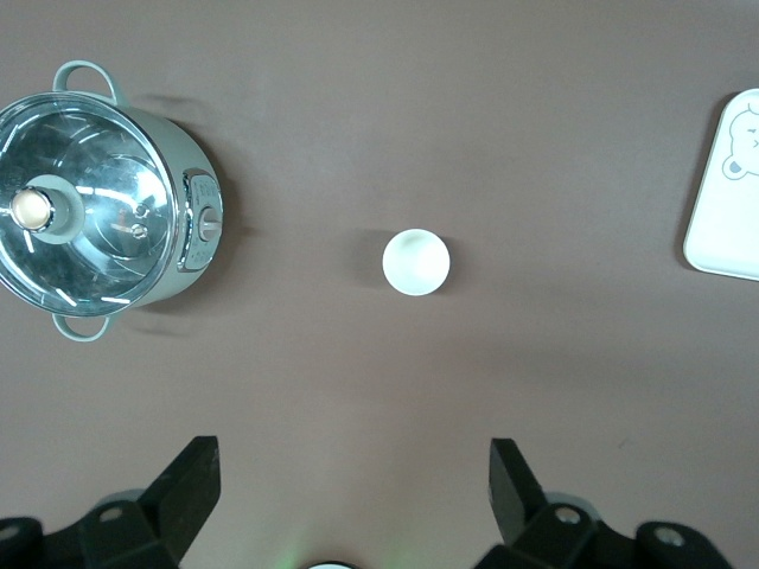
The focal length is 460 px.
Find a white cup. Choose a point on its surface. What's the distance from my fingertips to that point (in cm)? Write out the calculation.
Where the fingertips would meet: at (354, 463), depth ≈ 16.4 cm
White cup: at (415, 260), depth ≈ 54.7 cm
Forward = object depth − fingertip depth = 54.7 − 16.4 = 38.3 cm
Right of the fingertips ≈ 4.9 cm
Down from the fingertips ≈ -9.7 cm
Total distance = √(forward² + right² + down²) = √(38.3² + 4.9² + (-9.7)²) = 39.8 cm
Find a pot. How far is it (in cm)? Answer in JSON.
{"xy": [112, 196], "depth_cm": 56.8}
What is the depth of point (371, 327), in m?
0.634
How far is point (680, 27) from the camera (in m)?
0.544
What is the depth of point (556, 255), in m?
0.600
